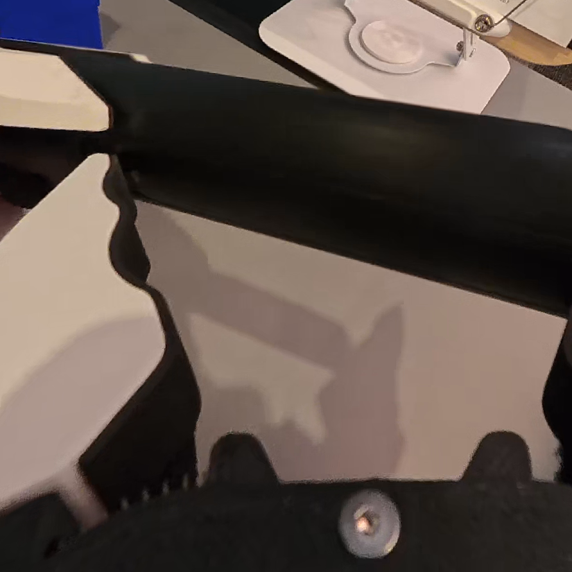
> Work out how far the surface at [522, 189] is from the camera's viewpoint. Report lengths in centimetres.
about 8.7 cm
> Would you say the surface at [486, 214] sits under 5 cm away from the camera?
no
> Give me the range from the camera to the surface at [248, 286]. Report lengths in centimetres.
about 36.4 cm
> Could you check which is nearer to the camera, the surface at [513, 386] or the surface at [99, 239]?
the surface at [99, 239]
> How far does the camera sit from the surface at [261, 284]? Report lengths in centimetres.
about 36.6 cm
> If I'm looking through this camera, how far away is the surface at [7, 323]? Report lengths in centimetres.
about 8.7 cm
